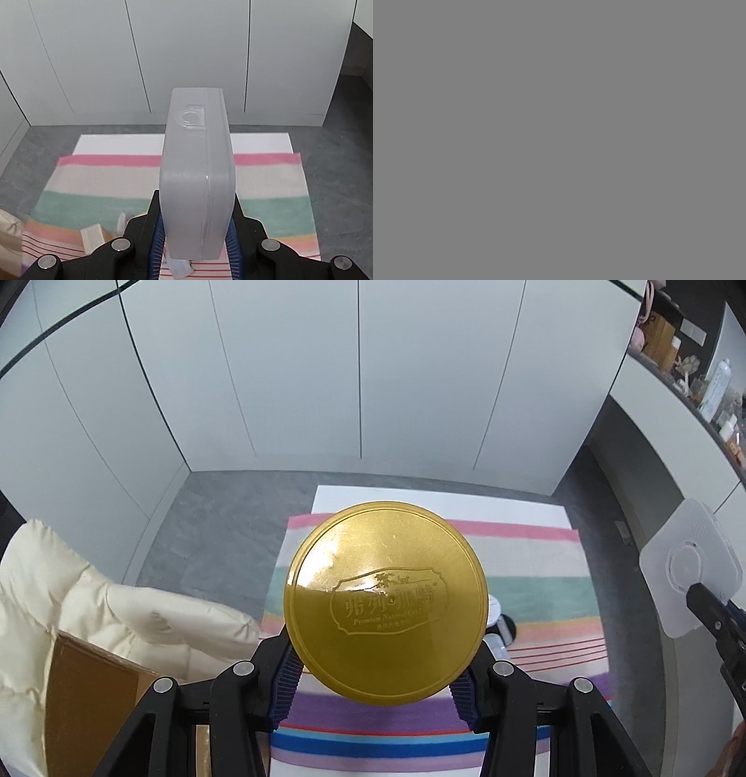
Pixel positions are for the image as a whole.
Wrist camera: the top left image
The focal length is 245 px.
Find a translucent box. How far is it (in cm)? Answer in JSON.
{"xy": [196, 179], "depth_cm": 8.7}
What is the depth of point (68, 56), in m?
1.011
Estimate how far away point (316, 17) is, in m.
0.779
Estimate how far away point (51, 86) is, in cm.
114.8
